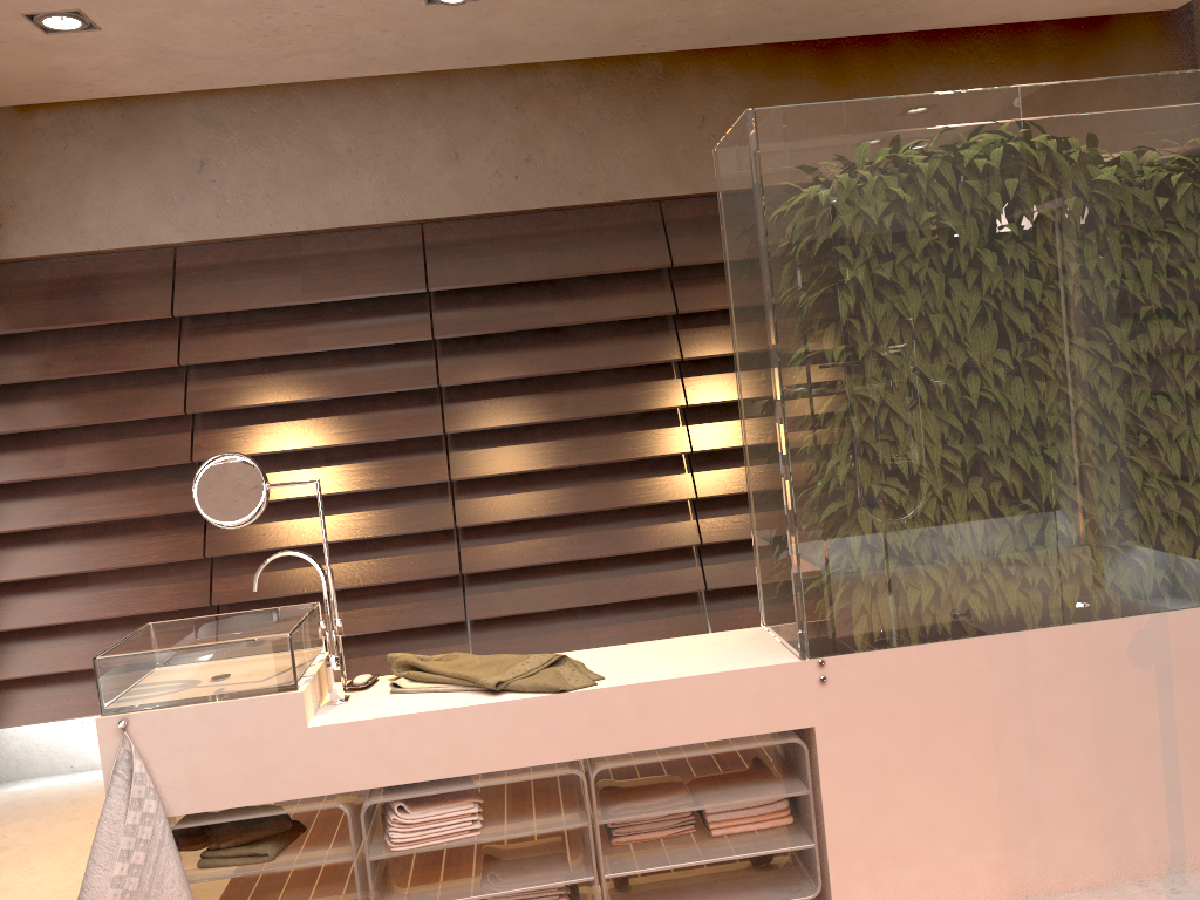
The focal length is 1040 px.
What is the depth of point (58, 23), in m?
3.044
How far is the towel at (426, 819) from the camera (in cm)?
233.5
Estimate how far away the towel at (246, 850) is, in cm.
233.3
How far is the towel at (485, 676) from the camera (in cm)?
243.2
